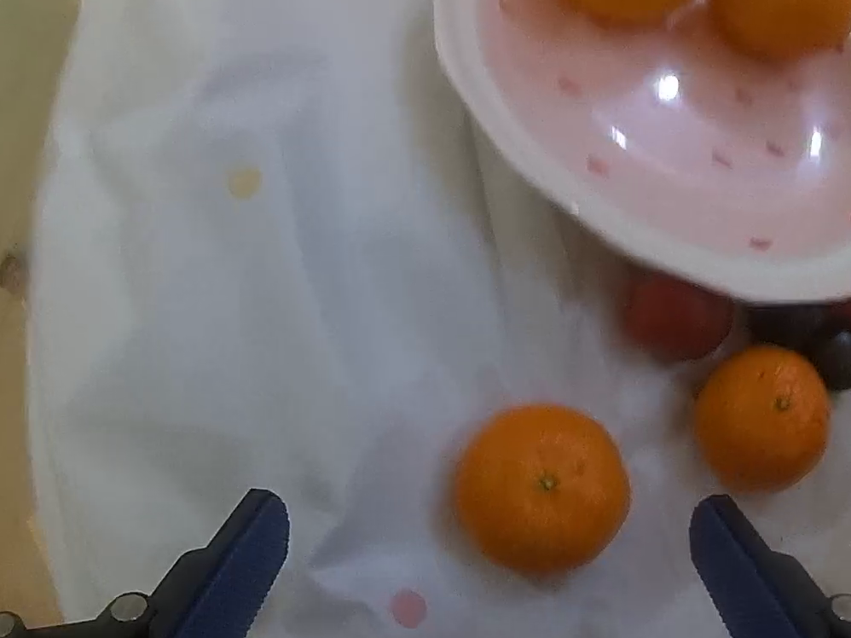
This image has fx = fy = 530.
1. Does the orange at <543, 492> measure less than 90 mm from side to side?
yes
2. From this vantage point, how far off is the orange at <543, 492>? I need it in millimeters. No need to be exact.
119
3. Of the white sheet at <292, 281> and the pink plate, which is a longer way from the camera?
pink plate
